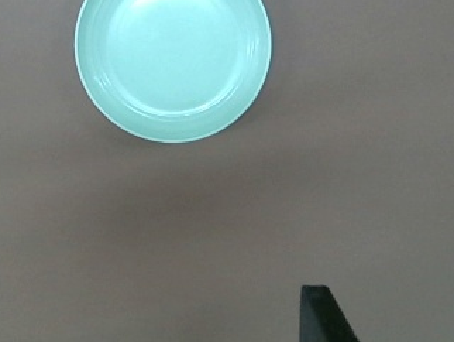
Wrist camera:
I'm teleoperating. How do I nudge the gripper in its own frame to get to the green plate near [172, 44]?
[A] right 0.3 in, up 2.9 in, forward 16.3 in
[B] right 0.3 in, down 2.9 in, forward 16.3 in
A

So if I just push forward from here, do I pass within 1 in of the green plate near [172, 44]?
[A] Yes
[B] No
B

